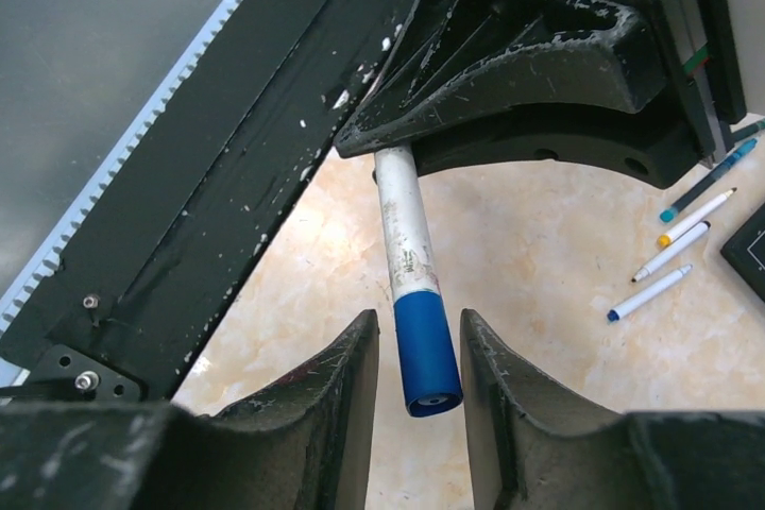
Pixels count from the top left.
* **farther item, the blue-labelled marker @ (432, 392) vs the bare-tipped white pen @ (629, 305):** the bare-tipped white pen
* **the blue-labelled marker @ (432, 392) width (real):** 1.3 centimeters
